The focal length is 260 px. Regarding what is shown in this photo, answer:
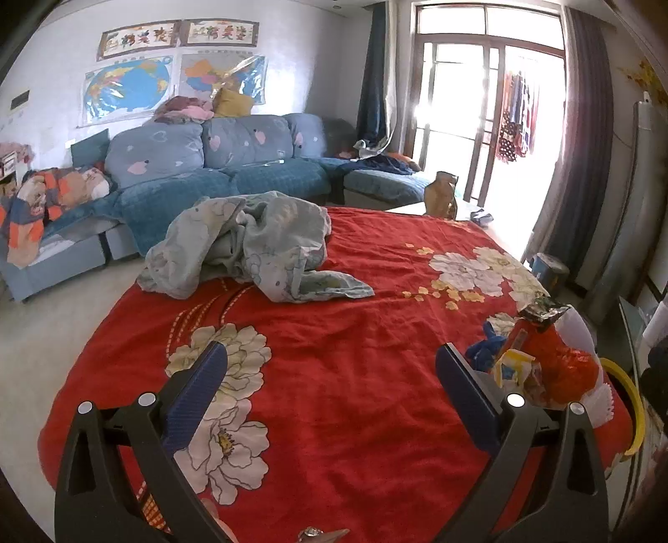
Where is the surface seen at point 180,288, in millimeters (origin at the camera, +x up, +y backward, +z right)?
(-21, -331, -223)

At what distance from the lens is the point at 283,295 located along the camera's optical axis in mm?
353

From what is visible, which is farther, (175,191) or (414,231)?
(175,191)

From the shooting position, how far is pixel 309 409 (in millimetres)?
219

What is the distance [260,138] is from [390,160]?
1.30m

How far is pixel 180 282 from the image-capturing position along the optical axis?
0.33 metres

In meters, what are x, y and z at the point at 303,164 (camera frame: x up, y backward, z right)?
(0.995, -2.167, -0.256)

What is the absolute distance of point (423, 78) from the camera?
6.982 feet

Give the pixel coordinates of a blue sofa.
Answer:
(234,167)

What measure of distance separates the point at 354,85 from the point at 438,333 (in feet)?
11.47

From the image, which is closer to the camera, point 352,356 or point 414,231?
point 352,356

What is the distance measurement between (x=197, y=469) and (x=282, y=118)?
299.2cm

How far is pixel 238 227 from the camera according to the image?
0.37 m

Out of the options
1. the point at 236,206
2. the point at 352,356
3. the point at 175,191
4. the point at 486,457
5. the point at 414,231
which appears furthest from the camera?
the point at 175,191

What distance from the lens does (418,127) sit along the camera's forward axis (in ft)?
8.05

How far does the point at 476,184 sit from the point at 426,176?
23.49 inches

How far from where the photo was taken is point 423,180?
1955 millimetres

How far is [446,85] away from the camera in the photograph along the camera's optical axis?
6.603 ft
